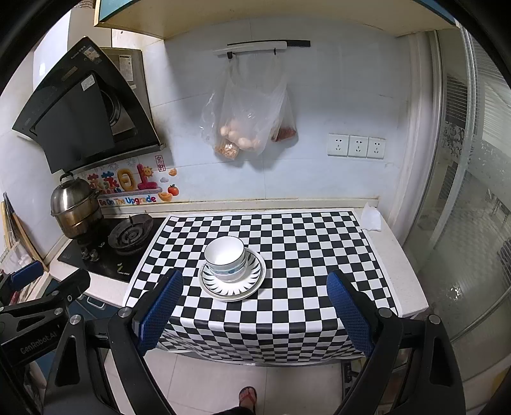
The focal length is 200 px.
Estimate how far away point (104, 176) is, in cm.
87.1
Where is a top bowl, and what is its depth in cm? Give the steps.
Location: (224, 254)
Opposite edges: (206, 261), (243, 245)
Apparent size = sqrt((243 - 206)**2 + (261 - 245)**2) = 40 px
Real size ~ 11.0 cm
Depth = focal length * real size / apparent size = 200 * 11.0 / 40 = 55.0 cm
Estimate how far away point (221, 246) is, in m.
0.545
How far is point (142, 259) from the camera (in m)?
0.675
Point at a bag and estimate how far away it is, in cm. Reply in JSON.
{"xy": [238, 118], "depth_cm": 62.8}
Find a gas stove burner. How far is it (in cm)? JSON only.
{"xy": [128, 237], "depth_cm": 77.8}
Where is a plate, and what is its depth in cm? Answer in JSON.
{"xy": [242, 289], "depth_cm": 53.0}
